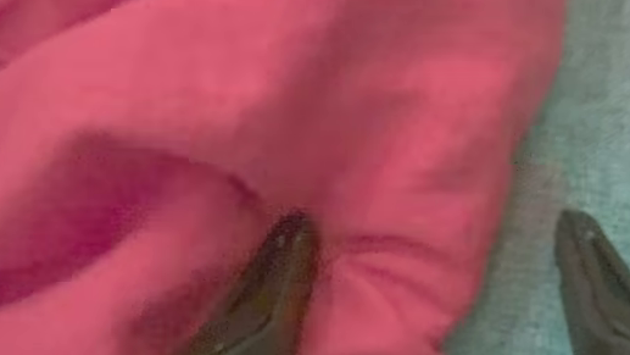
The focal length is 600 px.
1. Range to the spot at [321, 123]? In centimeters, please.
It's 9.3 cm away.
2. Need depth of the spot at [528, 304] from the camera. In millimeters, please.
The depth is 101 mm.
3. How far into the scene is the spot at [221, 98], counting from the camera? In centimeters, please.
It's about 8.8 cm away.
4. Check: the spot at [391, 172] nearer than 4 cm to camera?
no
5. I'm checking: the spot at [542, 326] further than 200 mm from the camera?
no
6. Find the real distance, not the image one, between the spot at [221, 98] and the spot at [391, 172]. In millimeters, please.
About 28 mm.
